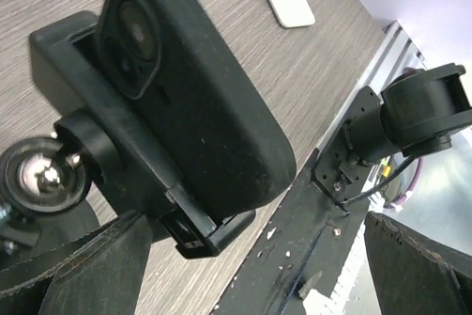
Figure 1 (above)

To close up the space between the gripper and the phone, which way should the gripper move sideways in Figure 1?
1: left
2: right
1
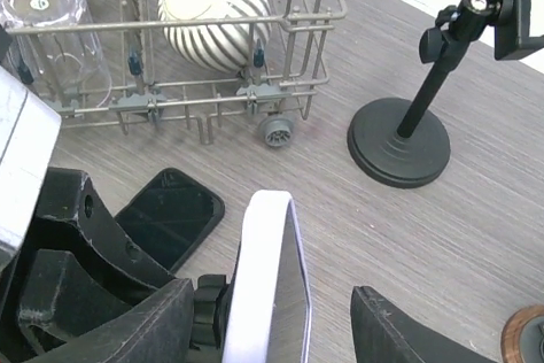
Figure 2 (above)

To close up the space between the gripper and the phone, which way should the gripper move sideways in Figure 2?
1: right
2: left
2
